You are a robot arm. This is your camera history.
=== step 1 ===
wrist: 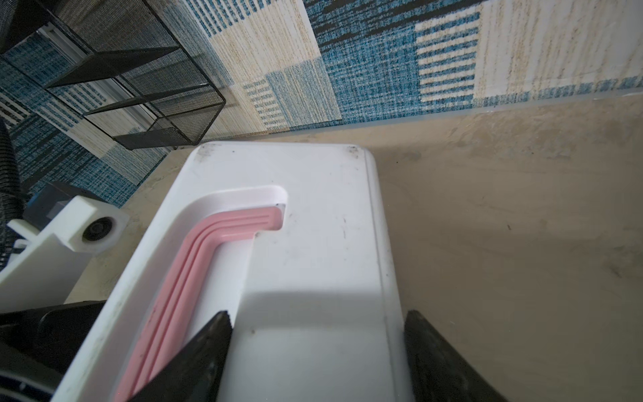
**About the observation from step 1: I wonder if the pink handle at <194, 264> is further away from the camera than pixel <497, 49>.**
no

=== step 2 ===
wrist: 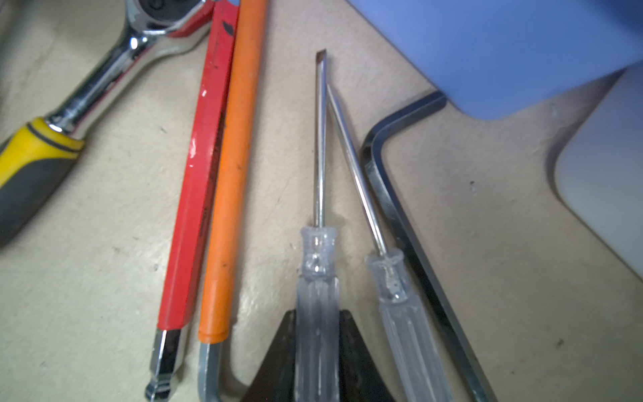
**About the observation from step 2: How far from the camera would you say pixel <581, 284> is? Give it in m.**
0.103 meters

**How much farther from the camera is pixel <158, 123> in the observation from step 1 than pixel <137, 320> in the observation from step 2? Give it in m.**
0.547 meters

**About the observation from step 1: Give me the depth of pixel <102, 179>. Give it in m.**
0.642 meters

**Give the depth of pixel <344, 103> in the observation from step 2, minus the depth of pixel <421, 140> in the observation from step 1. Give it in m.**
-0.205 meters

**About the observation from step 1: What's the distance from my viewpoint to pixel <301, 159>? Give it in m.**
0.151 meters

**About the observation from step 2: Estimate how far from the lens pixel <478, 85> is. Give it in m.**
0.085 meters

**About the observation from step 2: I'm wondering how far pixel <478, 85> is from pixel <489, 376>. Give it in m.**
0.116 meters

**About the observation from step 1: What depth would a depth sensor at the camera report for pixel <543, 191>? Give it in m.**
0.211 meters

